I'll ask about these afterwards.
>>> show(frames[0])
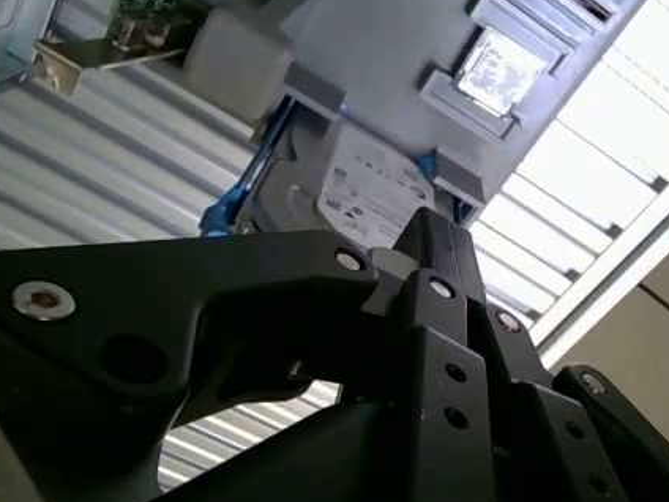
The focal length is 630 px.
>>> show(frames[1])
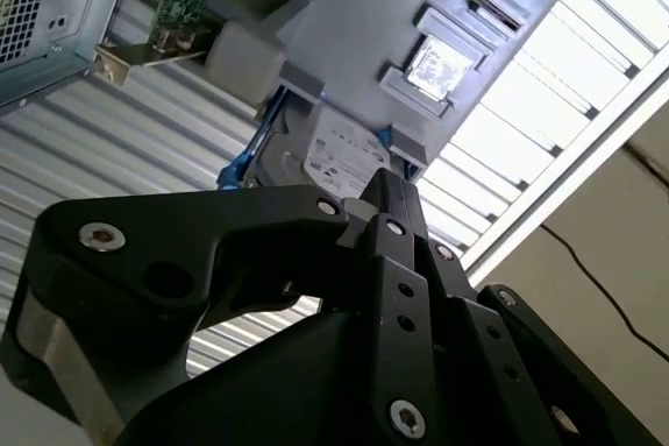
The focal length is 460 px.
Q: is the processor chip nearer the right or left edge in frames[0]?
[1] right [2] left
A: 1
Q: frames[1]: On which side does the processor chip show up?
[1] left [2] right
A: 2
